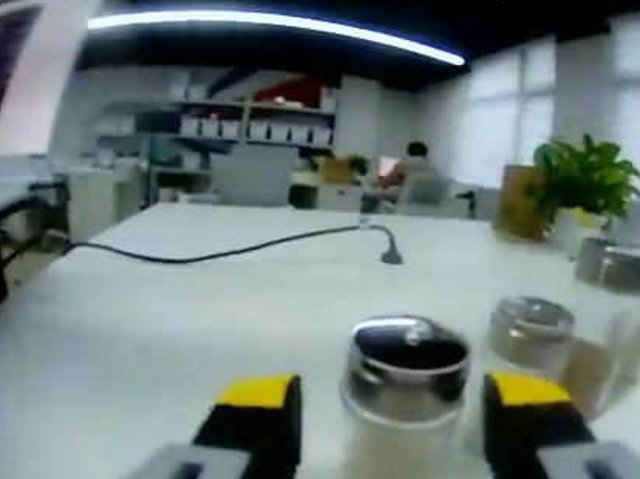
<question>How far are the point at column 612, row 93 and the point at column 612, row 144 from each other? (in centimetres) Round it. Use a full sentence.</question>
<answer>From the point at column 612, row 93 to the point at column 612, row 144 it is 205 cm.</answer>
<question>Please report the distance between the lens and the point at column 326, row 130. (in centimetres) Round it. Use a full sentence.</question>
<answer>The point at column 326, row 130 has a depth from the camera of 503 cm.</answer>
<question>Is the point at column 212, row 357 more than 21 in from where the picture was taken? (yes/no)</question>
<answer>No</answer>
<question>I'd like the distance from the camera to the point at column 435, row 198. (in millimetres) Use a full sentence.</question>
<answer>The point at column 435, row 198 sits 2540 mm from the camera.</answer>
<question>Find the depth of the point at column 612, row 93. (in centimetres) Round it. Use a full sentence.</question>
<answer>The estimated depth of the point at column 612, row 93 from the camera is 162 cm.</answer>
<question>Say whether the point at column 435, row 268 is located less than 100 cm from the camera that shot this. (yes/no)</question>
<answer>Yes</answer>
